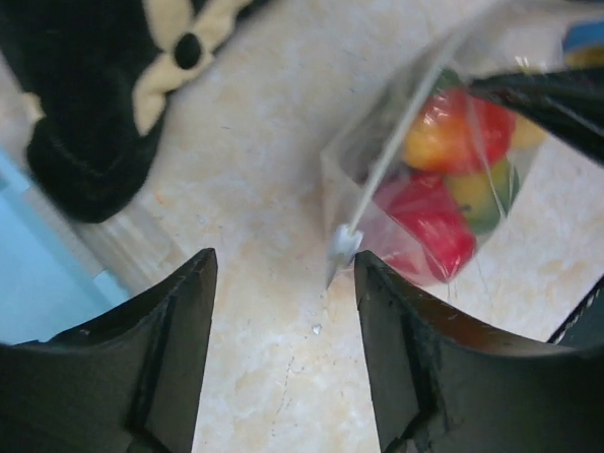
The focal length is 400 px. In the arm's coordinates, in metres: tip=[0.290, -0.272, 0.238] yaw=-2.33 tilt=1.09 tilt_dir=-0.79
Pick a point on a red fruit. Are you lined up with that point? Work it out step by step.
Red fruit: at (428, 245)
Spot straight below the gripper: (274, 282)
Offset right in the picture ≈ 0.090 m
Offset up in the picture ≈ 0.017 m
Picture right, in the arm's axes = (cos(yaw), sin(yaw)) = (cos(-2.33), sin(-2.33)) = (-0.688, -0.725)
Picture up, in the arm's axes = (-sin(yaw), cos(yaw)) = (0.725, -0.688)
Move = offset right · picture right + offset up · picture up = 0.090 · (-0.688, -0.725) + 0.017 · (0.725, -0.688) = (-0.050, -0.077) m
Target = tip + move = (0.290, -0.272) + (-0.050, -0.077) = (0.240, -0.349) m
Length of the move = √((-0.050)² + (-0.077)²) = 0.092 m
Lined up (within 0.02 m)? 0.092 ≥ 0.02, so no
